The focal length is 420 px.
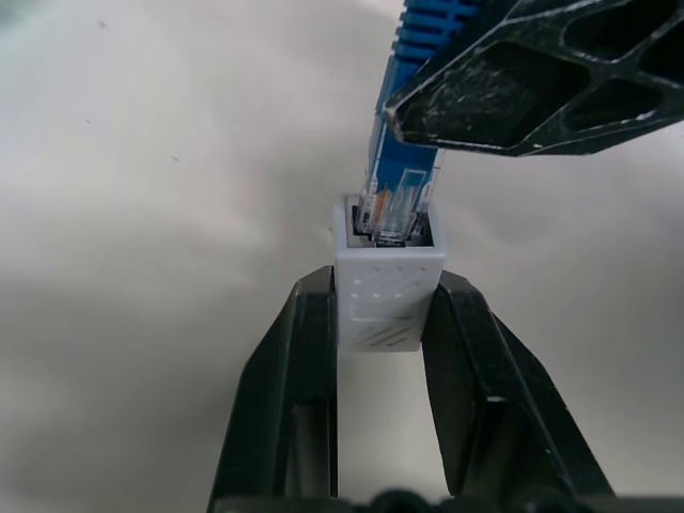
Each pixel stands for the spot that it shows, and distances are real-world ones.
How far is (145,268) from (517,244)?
113 millimetres

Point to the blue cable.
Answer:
(400, 182)

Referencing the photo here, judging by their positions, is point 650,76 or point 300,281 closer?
point 650,76

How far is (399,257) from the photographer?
78mm

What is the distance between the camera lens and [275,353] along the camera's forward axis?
2.67 inches

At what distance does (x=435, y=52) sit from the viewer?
6.4cm

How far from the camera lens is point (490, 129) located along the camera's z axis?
6.7 centimetres

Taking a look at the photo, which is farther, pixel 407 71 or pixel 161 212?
pixel 161 212

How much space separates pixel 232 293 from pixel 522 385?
0.077 meters

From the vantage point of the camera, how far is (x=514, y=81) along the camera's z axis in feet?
0.203

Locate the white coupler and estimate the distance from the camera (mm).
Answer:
[389,294], 84 mm

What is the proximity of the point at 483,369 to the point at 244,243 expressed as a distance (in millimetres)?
80

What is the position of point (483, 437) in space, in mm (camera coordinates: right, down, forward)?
(21, 27, 63)

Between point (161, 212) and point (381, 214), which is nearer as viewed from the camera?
point (381, 214)

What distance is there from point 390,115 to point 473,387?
0.142 feet

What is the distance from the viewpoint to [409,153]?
7.2 cm

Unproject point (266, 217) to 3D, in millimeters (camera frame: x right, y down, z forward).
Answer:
(-23, -12, 127)

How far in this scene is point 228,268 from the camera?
0.387 ft

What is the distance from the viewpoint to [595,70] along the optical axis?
0.061m
